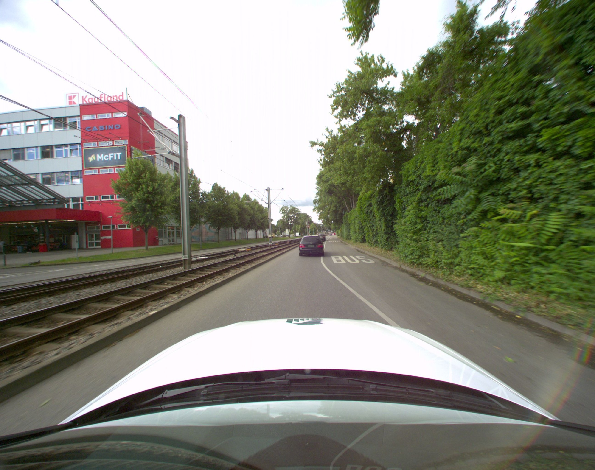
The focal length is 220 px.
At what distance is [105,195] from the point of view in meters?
34.2

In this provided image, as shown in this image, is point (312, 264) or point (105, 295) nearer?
point (105, 295)

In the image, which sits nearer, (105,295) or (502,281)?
(502,281)

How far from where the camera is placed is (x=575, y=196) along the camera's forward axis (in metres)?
3.56

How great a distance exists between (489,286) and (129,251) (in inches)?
1305

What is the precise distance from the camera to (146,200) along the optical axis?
88.3 ft

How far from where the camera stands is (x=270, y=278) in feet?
25.3

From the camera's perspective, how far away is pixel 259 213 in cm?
7328

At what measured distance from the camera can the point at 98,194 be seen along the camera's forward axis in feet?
113

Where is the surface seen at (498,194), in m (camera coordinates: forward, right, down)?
(5.02, 4.43, -0.86)

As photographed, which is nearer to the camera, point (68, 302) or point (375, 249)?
point (68, 302)

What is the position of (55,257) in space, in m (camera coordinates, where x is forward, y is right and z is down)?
(22.57, -24.98, 2.41)

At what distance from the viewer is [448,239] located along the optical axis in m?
7.03

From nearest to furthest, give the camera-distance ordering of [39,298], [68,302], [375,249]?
[68,302] → [39,298] → [375,249]

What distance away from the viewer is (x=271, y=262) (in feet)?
40.3

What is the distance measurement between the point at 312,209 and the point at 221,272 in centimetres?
5800

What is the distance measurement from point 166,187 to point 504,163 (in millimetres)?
31332

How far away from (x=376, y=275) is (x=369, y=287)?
185cm

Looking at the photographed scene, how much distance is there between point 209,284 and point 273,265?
4.68 meters

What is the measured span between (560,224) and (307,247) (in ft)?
37.8

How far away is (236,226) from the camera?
179 ft

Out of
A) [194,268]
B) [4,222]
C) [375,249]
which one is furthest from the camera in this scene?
[4,222]

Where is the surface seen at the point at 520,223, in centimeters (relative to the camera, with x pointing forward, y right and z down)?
(416, 409, -18)
